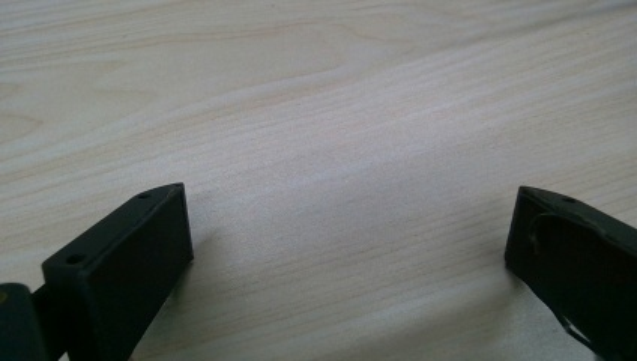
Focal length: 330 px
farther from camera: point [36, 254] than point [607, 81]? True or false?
false

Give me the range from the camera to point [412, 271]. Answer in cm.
~9.9 cm

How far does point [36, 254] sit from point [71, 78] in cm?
~7.2 cm

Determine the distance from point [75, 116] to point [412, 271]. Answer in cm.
~13.3 cm

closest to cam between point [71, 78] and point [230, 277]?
point [230, 277]

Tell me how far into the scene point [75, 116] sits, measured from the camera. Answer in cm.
~12.3 cm

